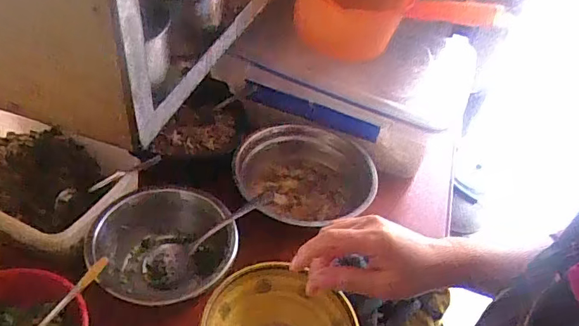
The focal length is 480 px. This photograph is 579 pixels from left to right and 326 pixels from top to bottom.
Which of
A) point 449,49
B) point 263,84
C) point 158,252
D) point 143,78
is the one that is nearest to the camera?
point 143,78

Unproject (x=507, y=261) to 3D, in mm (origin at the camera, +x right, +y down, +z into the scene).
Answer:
(192, 87, 422)

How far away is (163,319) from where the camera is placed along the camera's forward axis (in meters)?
0.589

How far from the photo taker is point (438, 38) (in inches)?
36.30

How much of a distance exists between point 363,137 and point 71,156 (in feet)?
1.470

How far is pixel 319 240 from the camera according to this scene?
40.5 cm

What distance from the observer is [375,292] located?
0.410 metres

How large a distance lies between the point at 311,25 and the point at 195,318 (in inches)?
19.25

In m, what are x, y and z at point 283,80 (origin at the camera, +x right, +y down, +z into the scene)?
(-0.009, -0.129, 0.754)

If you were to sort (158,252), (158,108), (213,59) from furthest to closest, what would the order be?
(158,252), (213,59), (158,108)

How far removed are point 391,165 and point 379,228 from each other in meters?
0.414

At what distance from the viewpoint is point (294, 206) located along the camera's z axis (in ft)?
2.398

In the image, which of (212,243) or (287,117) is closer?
(212,243)

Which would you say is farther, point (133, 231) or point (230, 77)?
point (230, 77)

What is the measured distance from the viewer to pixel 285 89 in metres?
0.766

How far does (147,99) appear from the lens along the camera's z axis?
1.444 feet

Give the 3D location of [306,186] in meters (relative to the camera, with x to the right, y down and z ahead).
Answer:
(0.027, 0.039, 0.782)

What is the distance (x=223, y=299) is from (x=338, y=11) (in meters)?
0.487

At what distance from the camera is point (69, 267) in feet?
2.100

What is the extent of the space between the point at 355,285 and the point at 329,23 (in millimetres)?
513

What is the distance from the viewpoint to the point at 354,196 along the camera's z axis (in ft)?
2.505

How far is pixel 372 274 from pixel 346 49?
520 millimetres

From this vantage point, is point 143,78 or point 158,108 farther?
point 158,108
